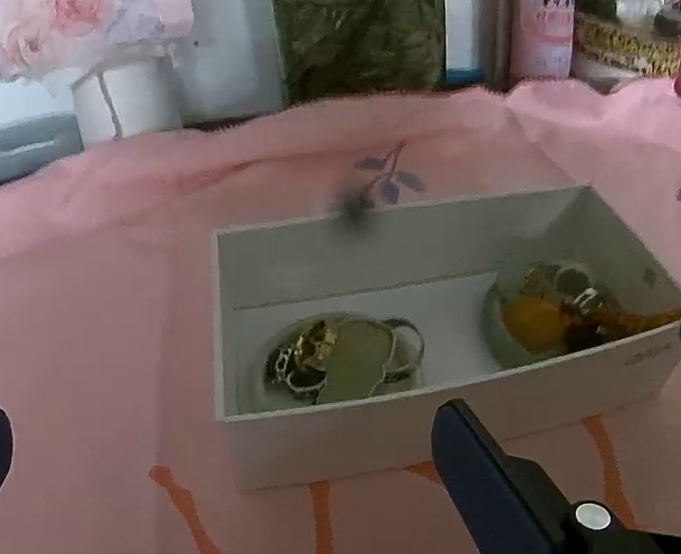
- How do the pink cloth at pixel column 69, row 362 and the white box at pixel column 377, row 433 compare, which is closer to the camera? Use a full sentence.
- When the pink cloth at pixel column 69, row 362 and the white box at pixel column 377, row 433 are compared by distance to the camera, the closer is the white box.
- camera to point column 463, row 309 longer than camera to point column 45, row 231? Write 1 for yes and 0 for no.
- 0
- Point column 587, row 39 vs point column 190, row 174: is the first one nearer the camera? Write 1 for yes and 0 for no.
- 0
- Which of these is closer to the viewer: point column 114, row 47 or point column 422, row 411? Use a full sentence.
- Of point column 114, row 47 and point column 422, row 411, the one in front from the camera's view is point column 422, row 411.
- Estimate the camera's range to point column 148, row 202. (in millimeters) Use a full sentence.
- Point column 148, row 202 lies at roughly 292 millimetres from the camera.
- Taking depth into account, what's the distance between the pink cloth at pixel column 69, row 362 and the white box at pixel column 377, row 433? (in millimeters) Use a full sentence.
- The pink cloth at pixel column 69, row 362 and the white box at pixel column 377, row 433 are 144 millimetres apart.
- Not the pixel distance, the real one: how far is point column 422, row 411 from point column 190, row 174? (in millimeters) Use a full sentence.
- The distance from point column 422, row 411 to point column 190, row 174 is 200 millimetres.
